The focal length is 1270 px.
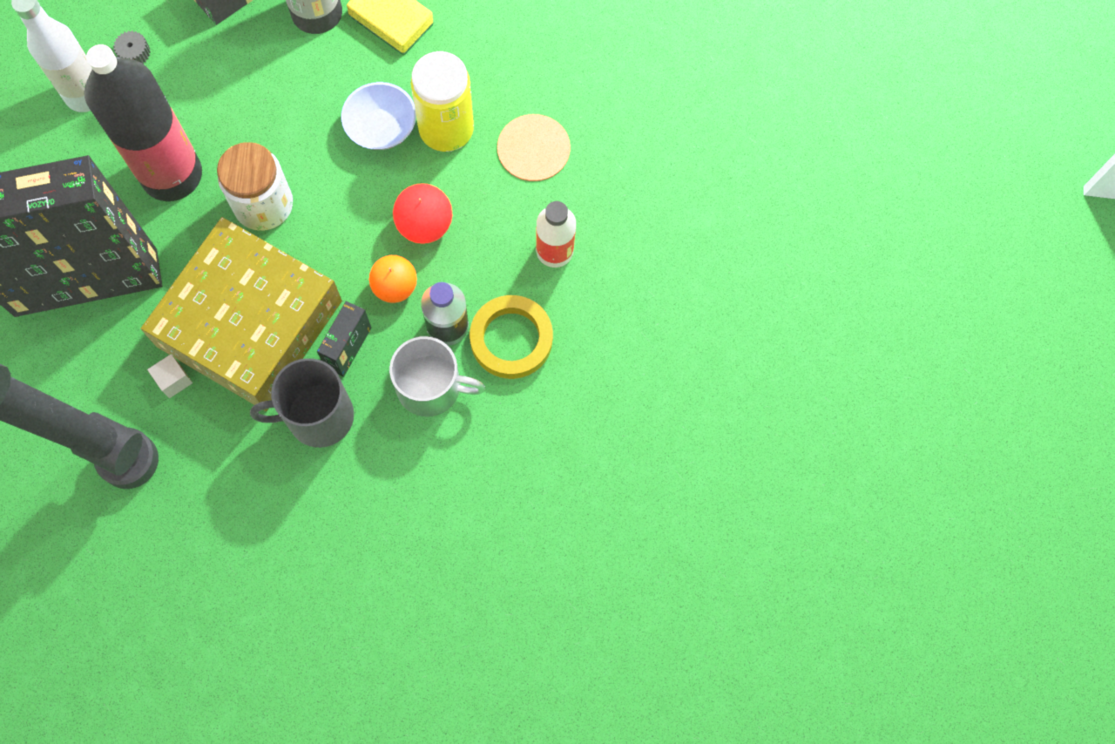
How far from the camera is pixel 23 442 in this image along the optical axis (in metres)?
1.679

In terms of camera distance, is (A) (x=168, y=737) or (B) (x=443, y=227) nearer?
(A) (x=168, y=737)

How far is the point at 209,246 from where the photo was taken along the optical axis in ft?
5.521

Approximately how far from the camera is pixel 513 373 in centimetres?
169.5

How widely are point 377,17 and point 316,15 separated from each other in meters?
0.087

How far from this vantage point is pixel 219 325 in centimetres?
165.1

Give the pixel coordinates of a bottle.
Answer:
(56,53)

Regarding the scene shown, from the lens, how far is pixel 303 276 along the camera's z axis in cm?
167.3

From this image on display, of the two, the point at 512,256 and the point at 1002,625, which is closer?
the point at 1002,625

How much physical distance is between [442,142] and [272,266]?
0.988ft

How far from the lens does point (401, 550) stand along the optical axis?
5.403 ft

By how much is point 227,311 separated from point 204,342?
0.051 m

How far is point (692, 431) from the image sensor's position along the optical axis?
1.701m

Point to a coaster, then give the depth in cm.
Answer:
[533, 147], 181.5 cm

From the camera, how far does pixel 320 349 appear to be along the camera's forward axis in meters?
1.647

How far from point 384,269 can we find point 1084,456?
96.7cm

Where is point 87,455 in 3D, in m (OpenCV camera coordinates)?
(-0.566, 0.100, 1.535)

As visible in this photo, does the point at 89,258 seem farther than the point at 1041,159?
No

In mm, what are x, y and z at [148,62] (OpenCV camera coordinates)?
(-593, -449, 1848)
